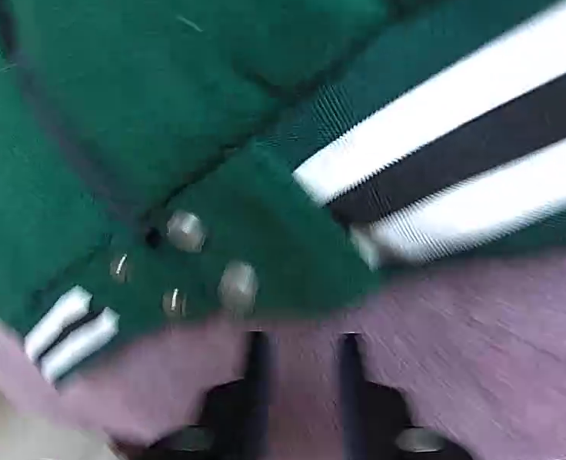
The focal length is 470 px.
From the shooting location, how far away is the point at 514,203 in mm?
106

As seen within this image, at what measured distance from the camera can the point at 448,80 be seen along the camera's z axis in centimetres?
9.6

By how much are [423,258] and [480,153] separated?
0.126ft

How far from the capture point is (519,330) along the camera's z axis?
0.420ft

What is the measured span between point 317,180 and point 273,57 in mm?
36

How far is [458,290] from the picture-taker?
13.2 centimetres

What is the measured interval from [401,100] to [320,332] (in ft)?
0.314

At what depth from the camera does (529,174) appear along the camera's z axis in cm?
10.0

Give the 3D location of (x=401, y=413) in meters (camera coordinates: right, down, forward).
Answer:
(0.024, 0.038, 0.091)

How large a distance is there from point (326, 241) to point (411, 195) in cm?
3.2

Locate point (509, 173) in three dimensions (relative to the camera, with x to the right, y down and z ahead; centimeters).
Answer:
(5.4, -1.3, 10.2)

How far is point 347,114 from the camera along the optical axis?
0.373 ft

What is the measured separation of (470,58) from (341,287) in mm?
84

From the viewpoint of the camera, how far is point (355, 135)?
116mm

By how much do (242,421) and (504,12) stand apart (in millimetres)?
99

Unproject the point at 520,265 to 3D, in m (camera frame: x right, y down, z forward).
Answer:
(0.065, 0.010, 0.117)

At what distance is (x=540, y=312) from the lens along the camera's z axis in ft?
0.399

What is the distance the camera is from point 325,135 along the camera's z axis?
0.395ft
